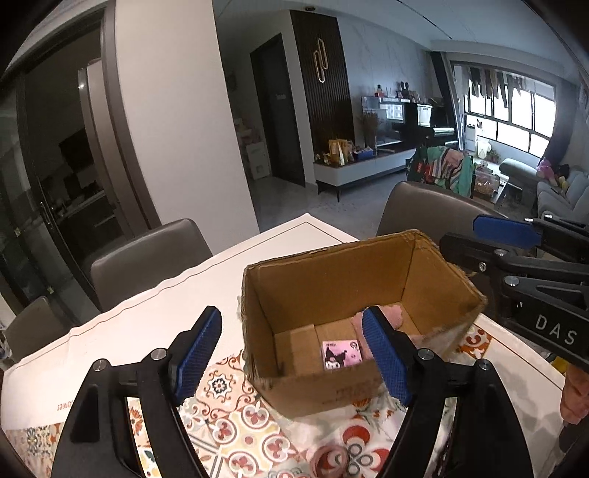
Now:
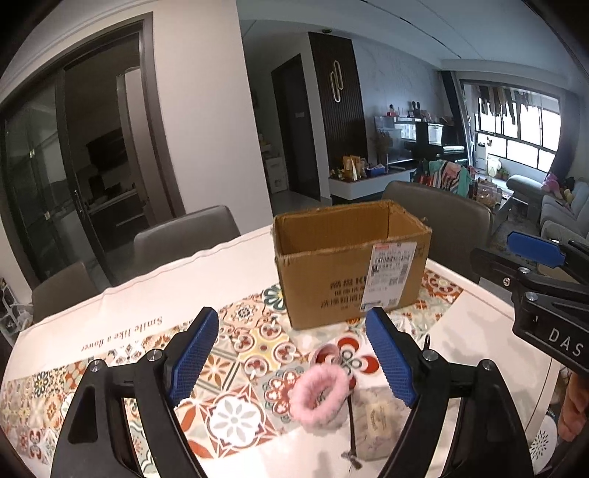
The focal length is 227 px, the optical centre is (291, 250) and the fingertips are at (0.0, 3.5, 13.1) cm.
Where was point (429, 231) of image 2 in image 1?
[483, 302]
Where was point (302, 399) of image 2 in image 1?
out of view
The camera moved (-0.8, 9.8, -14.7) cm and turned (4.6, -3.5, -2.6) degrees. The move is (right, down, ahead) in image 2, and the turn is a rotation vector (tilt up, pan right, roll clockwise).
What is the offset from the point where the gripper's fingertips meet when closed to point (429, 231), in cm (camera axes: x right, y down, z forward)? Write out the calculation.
In image 1: (483, 302)
Lens distortion: too large to triangulate
Depth: about 28.3 cm
Right of the camera: about 19.7 cm
Down from the camera: about -2.7 cm
Offset = (right, down, depth) - fingertips = (19.7, -2.7, 28.3) - (0.0, 3.5, 13.1) = (19.7, -6.2, 15.2) cm
Is that point where the fingertips would close? no
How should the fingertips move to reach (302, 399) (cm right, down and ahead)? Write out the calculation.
In image 1: out of view, so can't triangulate
Depth: about 21.2 cm
Right of the camera: about 1.2 cm
Down from the camera: about 16.6 cm
Offset = (right, down, depth) - fingertips = (1.2, 16.6, 21.2) - (0.0, 3.5, 13.1) = (1.2, 13.1, 8.1) cm
Is that point where the fingertips would close? no
